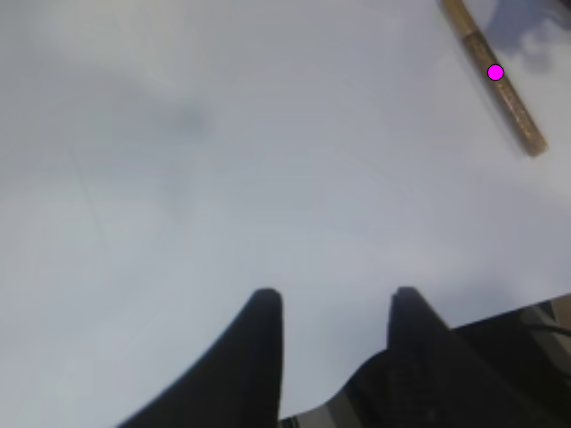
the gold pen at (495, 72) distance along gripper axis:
0.28 m
